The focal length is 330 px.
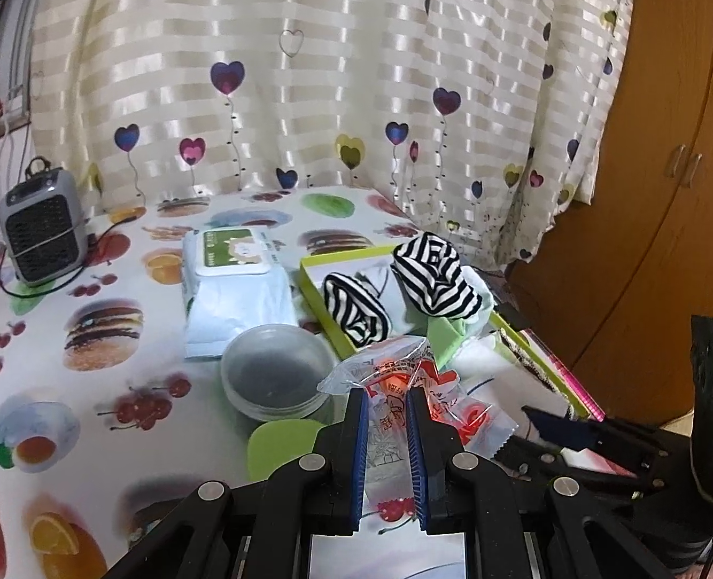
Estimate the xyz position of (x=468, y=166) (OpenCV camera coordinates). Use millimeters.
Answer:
(265, -303, 729)

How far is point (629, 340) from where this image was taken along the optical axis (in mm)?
692

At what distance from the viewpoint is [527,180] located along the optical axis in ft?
2.656

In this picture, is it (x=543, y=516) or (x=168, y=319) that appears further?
(x=168, y=319)

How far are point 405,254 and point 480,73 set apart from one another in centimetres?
59.0

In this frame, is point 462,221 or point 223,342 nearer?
point 223,342

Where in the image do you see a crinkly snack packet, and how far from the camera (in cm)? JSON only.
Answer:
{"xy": [411, 377], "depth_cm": 12.4}

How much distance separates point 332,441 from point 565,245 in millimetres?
1021

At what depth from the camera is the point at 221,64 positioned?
43.9cm

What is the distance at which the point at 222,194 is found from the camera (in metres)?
0.534

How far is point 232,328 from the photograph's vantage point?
234mm

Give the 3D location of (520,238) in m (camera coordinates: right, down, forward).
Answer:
(0.492, -0.162, 0.905)

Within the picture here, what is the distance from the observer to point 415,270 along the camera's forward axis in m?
0.276

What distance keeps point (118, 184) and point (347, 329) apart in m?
0.498

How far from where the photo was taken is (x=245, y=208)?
19.60 inches

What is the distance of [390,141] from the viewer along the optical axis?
1.920 ft

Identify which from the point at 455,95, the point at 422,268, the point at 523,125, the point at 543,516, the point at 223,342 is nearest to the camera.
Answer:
the point at 543,516

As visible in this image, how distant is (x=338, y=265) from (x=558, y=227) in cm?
83.5

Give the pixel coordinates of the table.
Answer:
[91, 377]
